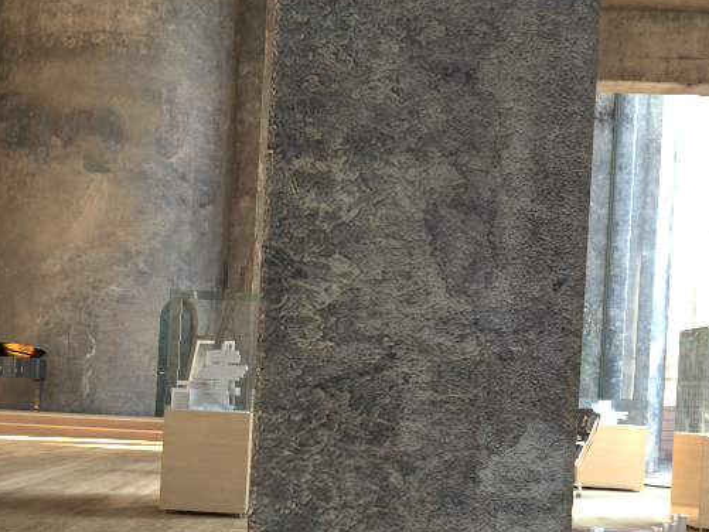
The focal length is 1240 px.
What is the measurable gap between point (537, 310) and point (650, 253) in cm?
2737

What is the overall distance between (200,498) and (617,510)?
4373 mm

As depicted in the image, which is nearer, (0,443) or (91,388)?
(0,443)

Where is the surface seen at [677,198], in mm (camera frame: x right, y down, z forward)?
(9767, -1959, 39417)

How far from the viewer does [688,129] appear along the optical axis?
61.0 feet

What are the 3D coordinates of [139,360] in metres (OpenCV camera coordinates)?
(-4.00, 1.74, 22.89)

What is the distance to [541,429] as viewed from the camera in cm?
172

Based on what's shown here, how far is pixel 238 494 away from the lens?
836cm

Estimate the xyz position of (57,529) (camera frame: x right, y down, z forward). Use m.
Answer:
(-1.73, 1.53, 7.03)

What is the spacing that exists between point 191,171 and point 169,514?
15963 millimetres

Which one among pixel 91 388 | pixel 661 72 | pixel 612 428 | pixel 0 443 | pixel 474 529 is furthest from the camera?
pixel 91 388

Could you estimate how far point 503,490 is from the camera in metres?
1.71

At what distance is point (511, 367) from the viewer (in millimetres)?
1730

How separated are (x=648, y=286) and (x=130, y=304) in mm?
11984

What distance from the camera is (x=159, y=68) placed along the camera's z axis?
23517 mm

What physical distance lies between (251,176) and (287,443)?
77.2 feet

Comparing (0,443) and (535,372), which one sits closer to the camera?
(535,372)

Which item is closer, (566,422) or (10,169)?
(566,422)

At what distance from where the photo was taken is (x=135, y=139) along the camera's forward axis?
23202 mm

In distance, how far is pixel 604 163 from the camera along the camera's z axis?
1622 cm

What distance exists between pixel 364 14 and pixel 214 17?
23221 mm

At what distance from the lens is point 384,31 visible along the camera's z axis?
1.77 meters

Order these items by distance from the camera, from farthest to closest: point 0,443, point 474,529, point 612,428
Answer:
point 0,443, point 612,428, point 474,529
